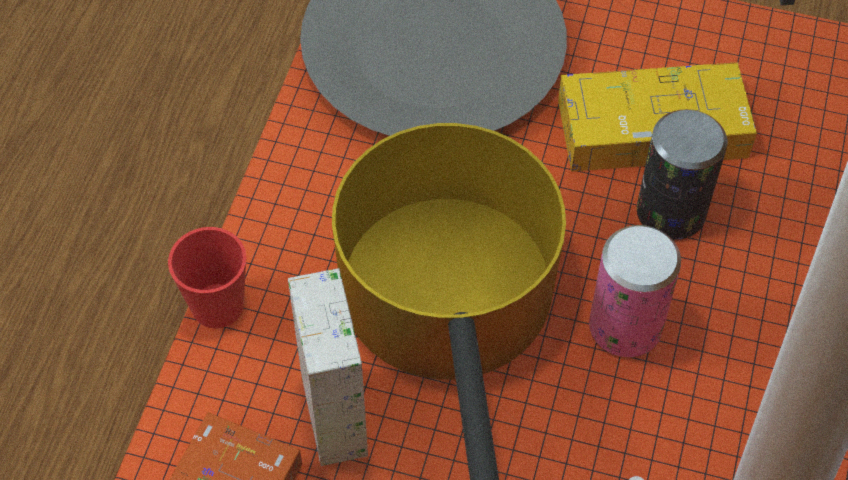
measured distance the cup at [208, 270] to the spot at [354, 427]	0.22m
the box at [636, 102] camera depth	1.43m
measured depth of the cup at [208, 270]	1.34m
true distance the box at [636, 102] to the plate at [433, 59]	0.22m
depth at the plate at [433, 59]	1.51m
